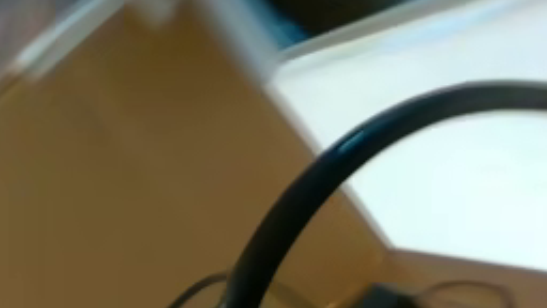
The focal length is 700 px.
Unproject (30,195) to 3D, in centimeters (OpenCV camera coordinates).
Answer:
(-33.8, 5.8, 93.0)

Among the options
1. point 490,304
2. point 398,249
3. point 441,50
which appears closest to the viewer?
point 441,50

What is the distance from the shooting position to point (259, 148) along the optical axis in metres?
1.081

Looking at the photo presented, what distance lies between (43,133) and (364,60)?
0.441m

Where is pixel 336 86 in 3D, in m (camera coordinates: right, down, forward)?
(0.084, -0.093, 0.983)

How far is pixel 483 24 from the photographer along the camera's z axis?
2.329ft

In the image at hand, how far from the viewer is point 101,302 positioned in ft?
3.203

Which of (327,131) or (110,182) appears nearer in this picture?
(110,182)

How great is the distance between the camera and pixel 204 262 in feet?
3.422

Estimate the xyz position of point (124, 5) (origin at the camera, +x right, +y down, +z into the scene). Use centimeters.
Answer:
(-21.2, -21.1, 96.9)

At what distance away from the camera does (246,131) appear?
107.0cm

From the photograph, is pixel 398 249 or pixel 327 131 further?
pixel 398 249

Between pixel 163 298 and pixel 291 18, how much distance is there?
44.5cm

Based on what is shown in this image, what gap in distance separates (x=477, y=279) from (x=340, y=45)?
367 millimetres

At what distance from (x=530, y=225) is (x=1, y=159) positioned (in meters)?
0.682

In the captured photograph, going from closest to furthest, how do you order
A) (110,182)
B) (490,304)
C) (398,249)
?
(490,304) < (110,182) < (398,249)

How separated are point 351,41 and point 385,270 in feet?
1.371

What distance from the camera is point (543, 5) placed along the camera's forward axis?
644mm

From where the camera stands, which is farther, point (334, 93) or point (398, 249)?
point (398, 249)

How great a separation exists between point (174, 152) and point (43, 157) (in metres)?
0.191

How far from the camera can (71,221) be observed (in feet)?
3.136

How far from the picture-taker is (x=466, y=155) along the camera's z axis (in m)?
0.868

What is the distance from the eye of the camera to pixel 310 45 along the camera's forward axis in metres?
0.969
